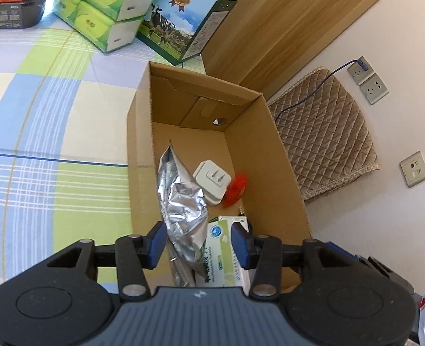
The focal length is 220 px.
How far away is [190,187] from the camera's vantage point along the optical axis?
297mm

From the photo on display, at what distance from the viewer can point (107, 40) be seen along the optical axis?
14.14 inches

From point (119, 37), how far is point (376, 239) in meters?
0.896

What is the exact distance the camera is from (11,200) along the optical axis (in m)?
0.207

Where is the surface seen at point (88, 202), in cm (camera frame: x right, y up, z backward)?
(-17.0, -4.1, -27.2)

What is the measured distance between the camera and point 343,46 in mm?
635

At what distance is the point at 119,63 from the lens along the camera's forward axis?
0.403m

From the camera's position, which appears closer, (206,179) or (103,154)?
(103,154)

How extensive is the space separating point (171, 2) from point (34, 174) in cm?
42.6

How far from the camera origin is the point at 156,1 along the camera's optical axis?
0.381m

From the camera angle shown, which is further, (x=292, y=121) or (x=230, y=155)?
(x=292, y=121)

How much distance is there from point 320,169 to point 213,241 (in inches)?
20.51

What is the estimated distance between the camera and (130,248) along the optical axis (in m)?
0.087

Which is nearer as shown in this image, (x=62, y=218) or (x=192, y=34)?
(x=62, y=218)

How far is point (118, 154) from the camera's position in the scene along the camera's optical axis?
327 millimetres

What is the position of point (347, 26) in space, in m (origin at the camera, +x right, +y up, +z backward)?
(0.519, 0.547, -0.591)

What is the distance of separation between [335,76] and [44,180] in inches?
35.21
